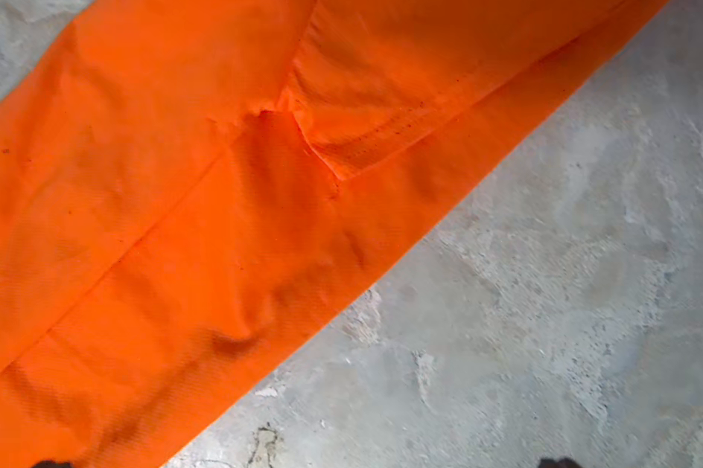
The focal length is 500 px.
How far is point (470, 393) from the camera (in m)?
0.243
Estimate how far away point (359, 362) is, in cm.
25.2
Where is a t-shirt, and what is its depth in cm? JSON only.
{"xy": [187, 187], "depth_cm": 26.0}
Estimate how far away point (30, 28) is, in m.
0.276
